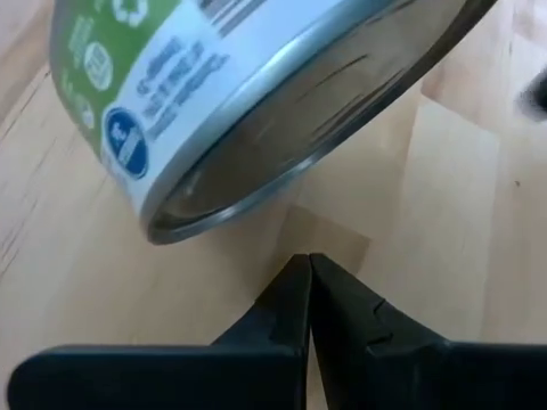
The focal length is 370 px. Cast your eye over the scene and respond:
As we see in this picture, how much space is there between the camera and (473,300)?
0.13m

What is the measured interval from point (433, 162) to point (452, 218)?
23mm

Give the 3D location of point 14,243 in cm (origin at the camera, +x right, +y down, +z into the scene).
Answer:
(-6.6, 1.0, 9.4)

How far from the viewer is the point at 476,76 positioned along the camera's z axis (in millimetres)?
168

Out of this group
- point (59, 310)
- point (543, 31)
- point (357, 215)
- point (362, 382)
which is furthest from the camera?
point (543, 31)

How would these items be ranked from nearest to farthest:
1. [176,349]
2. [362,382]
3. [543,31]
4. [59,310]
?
1. [176,349]
2. [362,382]
3. [59,310]
4. [543,31]

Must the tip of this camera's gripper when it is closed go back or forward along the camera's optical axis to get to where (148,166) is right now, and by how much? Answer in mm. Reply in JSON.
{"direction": "back", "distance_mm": 59}

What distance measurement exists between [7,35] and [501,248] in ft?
0.61

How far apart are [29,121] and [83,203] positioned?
0.092ft

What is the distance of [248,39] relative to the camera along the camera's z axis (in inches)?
1.60

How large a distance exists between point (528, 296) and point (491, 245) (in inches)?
0.96

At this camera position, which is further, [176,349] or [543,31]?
[543,31]

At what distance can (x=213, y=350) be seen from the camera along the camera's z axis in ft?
0.12

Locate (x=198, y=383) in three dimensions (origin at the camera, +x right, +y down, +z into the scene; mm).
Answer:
(-7, 17, 36)

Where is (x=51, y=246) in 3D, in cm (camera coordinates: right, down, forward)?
(-5.8, 1.1, 9.7)

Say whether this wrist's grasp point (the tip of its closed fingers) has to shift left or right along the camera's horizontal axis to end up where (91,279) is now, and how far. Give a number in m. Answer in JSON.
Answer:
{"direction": "left", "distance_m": 0.059}

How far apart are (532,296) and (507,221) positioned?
1.21 inches

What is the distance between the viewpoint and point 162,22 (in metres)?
0.04

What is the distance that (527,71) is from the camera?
181 mm

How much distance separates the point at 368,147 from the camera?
0.14 meters

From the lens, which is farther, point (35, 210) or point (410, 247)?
point (410, 247)

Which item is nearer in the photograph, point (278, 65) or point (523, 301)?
point (278, 65)

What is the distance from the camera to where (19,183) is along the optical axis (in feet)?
0.32

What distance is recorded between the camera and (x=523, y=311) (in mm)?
139

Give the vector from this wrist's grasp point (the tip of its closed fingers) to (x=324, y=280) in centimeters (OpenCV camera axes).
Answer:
(0.0, -0.3, -2.4)

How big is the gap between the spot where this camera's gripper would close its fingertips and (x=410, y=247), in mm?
44

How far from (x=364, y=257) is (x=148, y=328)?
0.07 metres
